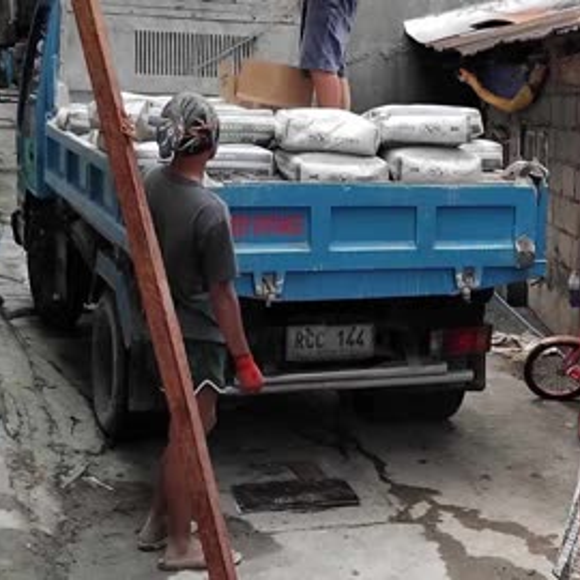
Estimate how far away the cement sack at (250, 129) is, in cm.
598.2
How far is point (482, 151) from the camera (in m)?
6.443
